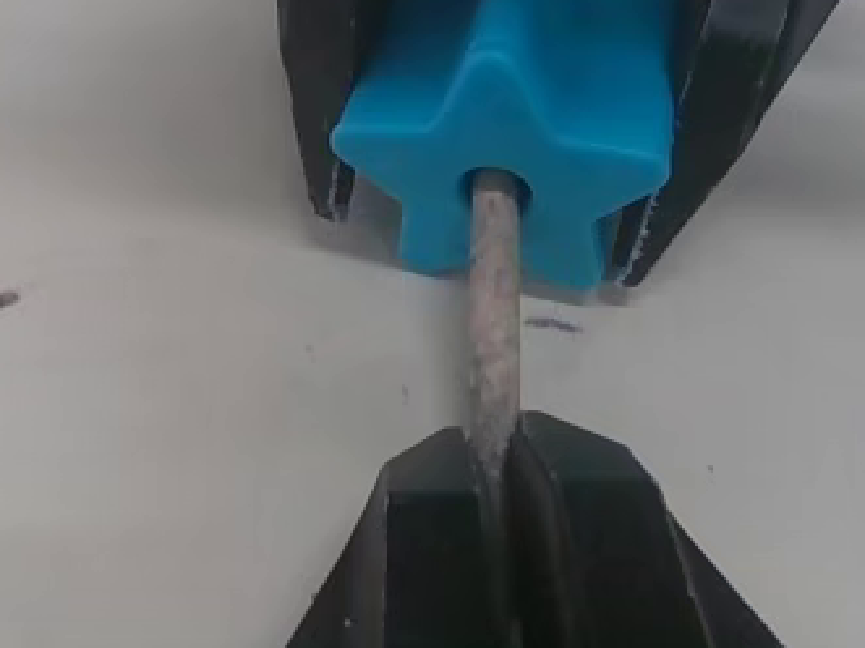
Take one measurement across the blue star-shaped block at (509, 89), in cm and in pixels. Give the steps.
True size ≈ 3.2 cm
Edges: (386, 32), (668, 162)
Size in the image = √((668 - 386)² + (162 - 32)²) = 311 px
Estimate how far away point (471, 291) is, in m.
0.105
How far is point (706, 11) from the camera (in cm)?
9.8
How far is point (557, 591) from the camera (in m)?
0.067
